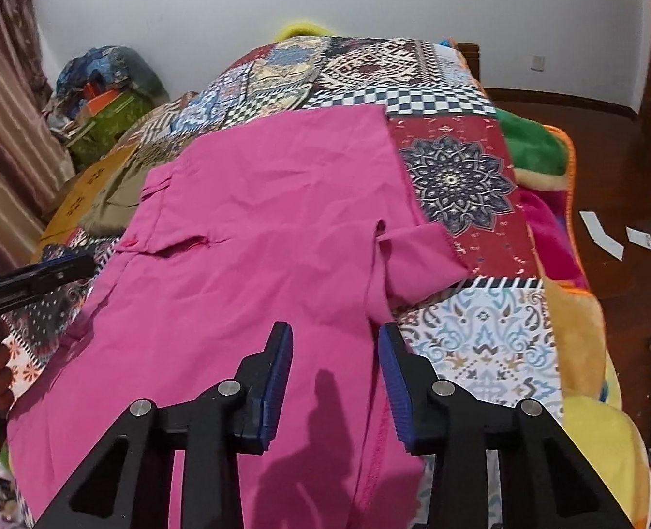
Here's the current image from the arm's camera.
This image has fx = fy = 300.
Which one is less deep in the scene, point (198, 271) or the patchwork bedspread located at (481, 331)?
The patchwork bedspread located at (481, 331).

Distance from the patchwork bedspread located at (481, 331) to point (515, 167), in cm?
18 cm.

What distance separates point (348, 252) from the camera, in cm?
17 cm.

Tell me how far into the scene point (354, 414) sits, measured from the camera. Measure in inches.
5 in.

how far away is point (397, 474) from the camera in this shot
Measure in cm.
11 cm.

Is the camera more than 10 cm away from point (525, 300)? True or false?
True.

